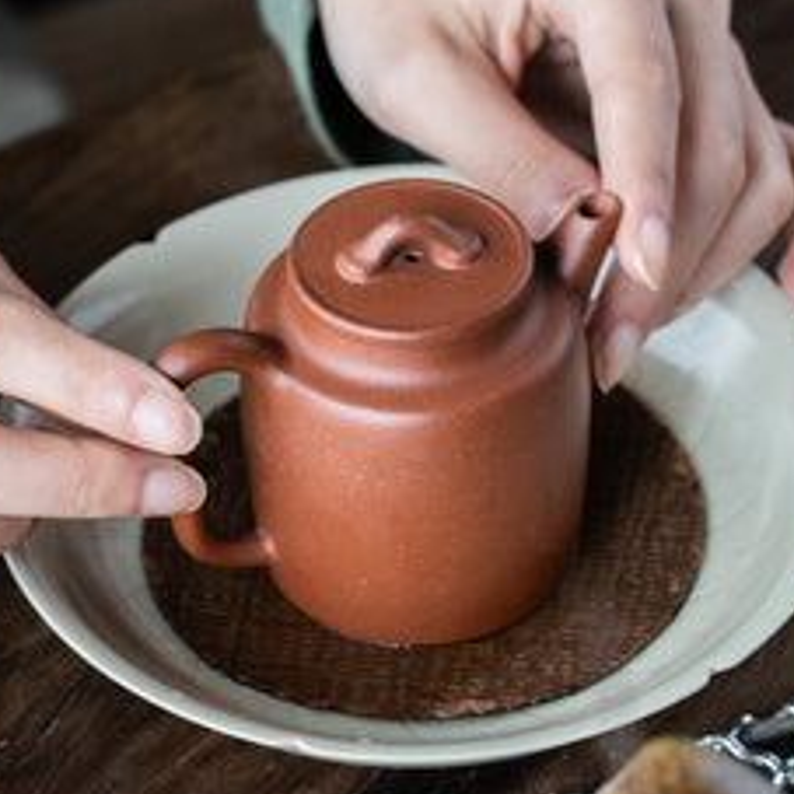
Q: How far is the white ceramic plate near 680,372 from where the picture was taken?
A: 89.0 cm.
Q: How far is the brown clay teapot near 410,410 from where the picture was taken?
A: 77.1 cm.
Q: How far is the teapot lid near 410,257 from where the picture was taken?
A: 78.7 cm.
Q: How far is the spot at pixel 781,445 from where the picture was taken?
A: 84.6 cm.
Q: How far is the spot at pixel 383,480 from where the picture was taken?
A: 78.1 cm.
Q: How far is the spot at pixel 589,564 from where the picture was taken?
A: 83.3 cm.
